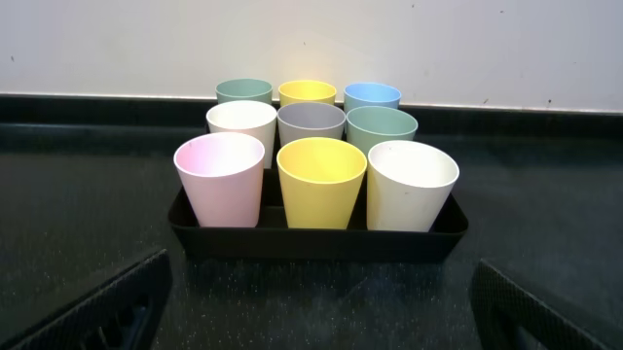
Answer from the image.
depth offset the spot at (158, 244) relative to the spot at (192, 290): 39 millimeters
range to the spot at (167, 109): 464 millimeters
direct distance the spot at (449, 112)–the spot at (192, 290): 420 millimeters
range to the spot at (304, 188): 245 millimeters
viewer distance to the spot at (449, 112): 470 millimeters
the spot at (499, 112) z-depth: 472 millimeters
